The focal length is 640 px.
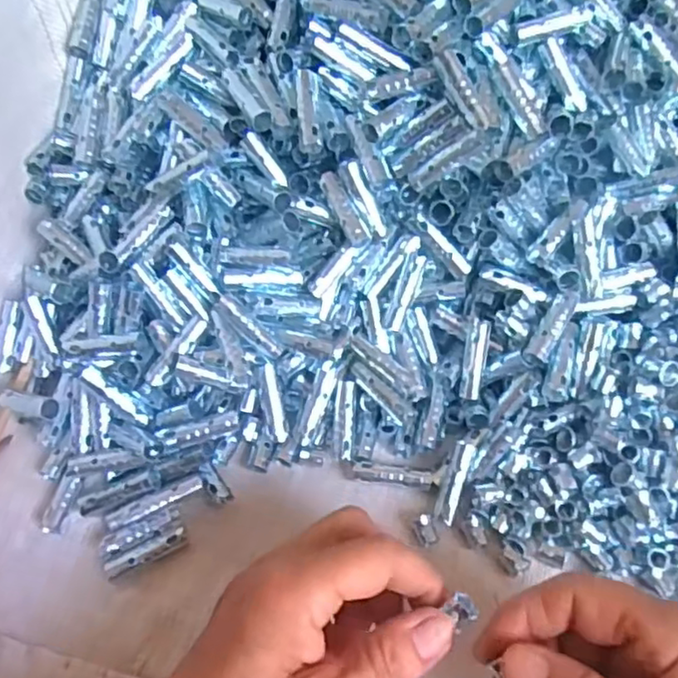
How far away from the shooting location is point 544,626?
0.227 meters

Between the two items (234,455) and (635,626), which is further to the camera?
(234,455)

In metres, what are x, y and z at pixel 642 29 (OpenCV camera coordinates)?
(0.155, -0.158, 0.325)

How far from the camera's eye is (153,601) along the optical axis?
29.0 cm

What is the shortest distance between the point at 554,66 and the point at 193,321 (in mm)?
221

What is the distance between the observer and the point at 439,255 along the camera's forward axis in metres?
0.314

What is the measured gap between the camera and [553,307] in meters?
0.302

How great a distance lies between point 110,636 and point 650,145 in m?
0.351

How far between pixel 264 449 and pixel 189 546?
5.7cm

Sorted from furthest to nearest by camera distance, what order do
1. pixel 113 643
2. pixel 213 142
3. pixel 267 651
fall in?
pixel 213 142, pixel 113 643, pixel 267 651

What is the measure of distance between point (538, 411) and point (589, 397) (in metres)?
0.024

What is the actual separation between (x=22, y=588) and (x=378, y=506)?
0.562 ft

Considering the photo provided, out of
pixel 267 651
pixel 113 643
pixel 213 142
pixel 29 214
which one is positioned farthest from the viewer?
pixel 29 214

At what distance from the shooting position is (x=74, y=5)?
1.106 ft

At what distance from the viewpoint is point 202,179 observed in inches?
12.36

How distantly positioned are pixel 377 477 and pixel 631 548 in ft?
0.393

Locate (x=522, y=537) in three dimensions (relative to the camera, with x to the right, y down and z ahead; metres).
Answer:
(0.085, 0.092, 0.295)

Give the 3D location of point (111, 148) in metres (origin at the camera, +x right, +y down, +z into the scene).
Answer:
(-0.114, -0.096, 0.321)

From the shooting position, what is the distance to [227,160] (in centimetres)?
31.8

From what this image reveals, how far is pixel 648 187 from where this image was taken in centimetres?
33.3

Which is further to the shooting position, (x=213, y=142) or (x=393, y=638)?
(x=213, y=142)

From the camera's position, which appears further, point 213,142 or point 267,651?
point 213,142

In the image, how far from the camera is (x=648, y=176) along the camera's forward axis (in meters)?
0.332
